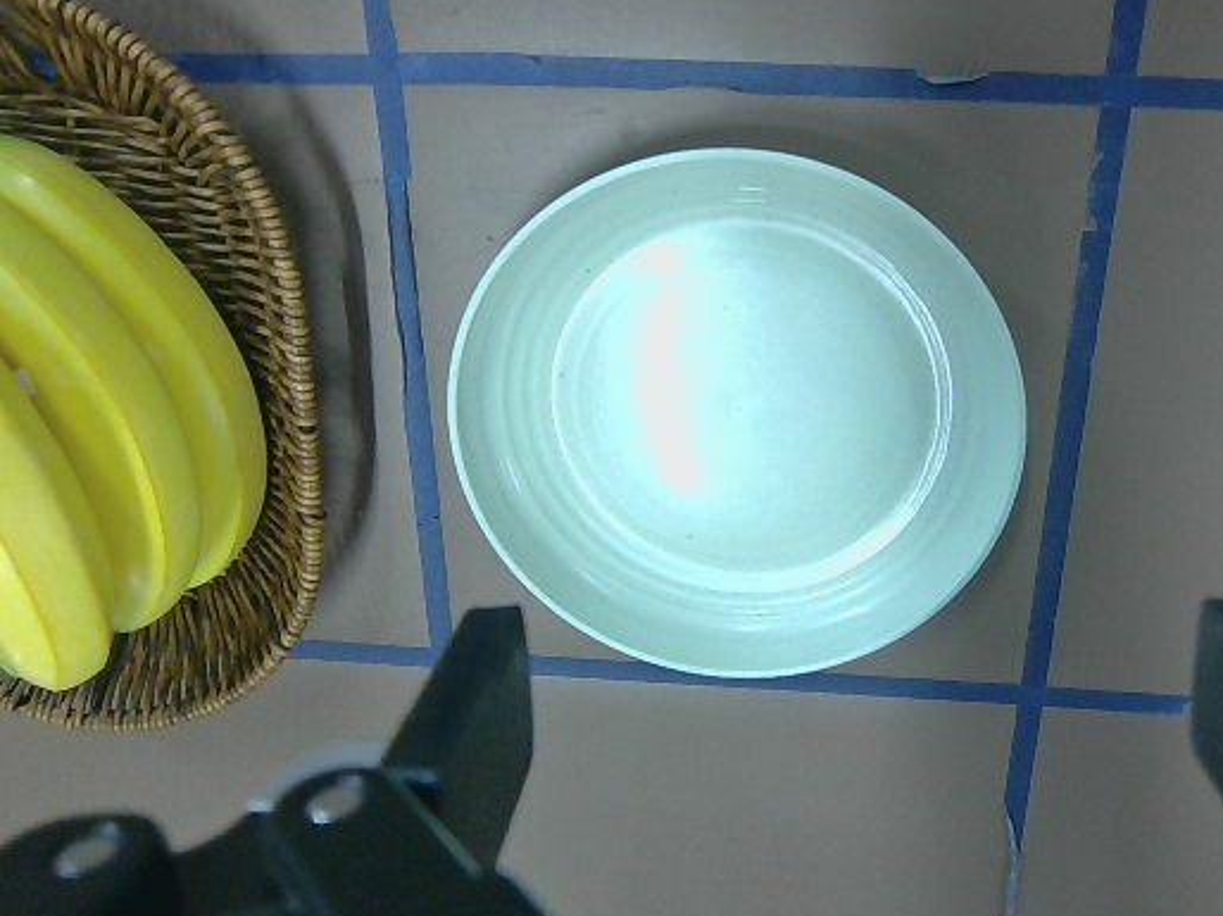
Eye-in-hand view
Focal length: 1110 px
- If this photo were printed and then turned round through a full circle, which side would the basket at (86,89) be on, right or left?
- Left
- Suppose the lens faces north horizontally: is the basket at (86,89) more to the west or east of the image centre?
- West
